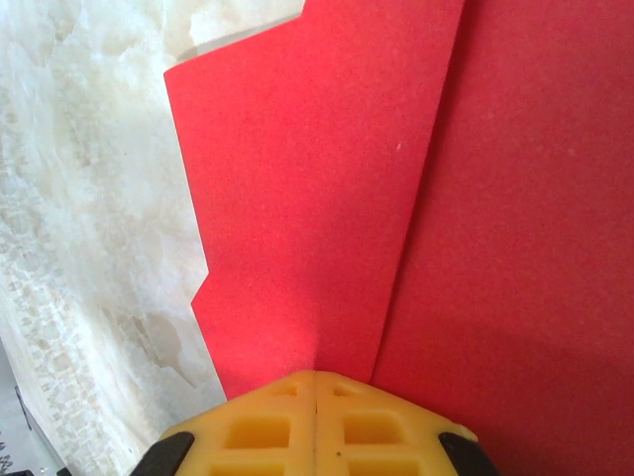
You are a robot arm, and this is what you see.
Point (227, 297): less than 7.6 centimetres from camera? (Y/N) N.
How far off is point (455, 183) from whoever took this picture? About 6.0 centimetres.
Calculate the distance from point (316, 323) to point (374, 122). About 4.6 centimetres.
